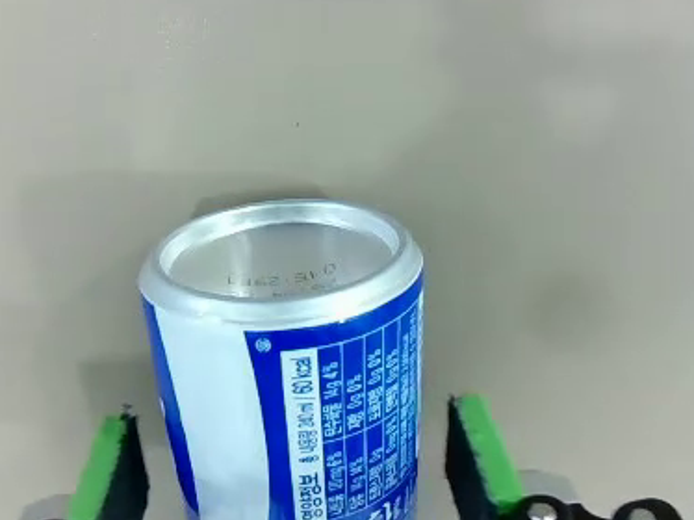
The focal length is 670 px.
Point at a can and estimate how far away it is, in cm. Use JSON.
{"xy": [282, 305], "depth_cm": 10.2}
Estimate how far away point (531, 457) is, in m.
0.171
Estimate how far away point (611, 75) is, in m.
0.135
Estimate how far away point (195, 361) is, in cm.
10.4
